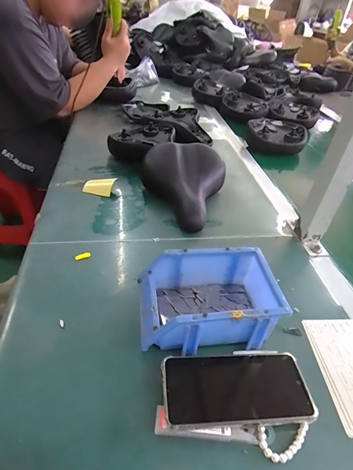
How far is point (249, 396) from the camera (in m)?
0.336
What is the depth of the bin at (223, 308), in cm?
40.7
